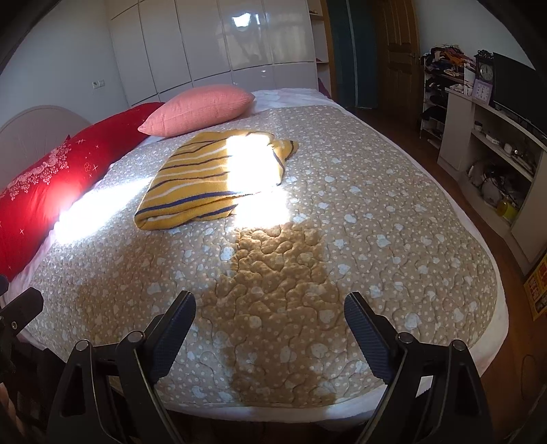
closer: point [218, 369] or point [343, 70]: point [218, 369]
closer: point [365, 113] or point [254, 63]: point [254, 63]
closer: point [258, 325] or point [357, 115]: point [258, 325]
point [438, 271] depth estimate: 0.17 metres
